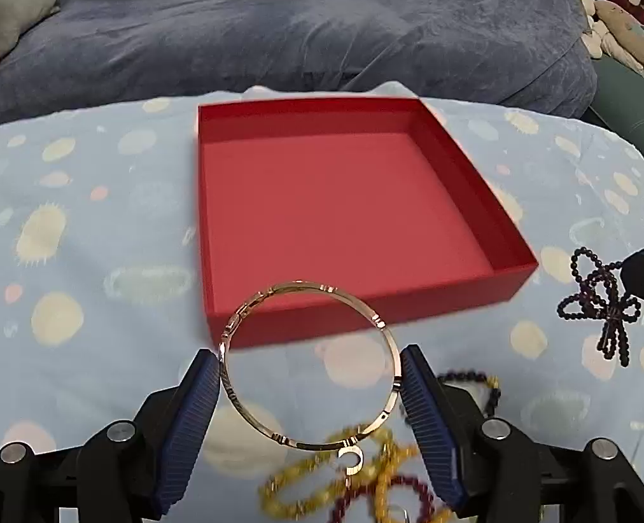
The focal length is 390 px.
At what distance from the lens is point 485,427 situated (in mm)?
75

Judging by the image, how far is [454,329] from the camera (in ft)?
0.924

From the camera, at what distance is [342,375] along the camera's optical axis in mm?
251

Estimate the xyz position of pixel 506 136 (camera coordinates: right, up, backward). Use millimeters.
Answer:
(258, 171, -482)

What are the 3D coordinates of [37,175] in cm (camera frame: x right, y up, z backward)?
(-30.8, 9.2, -33.6)

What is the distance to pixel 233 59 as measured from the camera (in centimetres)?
77.3

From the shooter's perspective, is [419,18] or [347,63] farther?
[419,18]

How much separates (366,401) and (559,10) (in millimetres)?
1459

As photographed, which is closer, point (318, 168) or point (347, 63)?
point (318, 168)

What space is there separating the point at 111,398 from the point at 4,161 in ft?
1.128

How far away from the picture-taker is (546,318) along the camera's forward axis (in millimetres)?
297

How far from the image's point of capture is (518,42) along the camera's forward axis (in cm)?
92.2

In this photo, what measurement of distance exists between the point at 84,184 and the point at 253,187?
6.84 inches

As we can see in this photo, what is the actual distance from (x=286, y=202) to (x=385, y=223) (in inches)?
3.56

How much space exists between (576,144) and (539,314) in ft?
1.249

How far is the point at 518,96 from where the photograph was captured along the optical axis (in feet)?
3.154

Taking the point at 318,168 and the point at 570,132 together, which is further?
the point at 570,132

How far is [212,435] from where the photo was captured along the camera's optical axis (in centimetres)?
21.5

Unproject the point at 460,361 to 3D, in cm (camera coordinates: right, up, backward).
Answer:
(10.1, -7.3, -26.6)

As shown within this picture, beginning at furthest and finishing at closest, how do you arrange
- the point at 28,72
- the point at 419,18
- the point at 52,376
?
the point at 419,18, the point at 28,72, the point at 52,376

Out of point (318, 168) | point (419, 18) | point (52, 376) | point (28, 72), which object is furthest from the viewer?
point (419, 18)

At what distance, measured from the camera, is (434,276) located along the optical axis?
310 mm

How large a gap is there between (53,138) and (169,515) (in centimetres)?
43.0
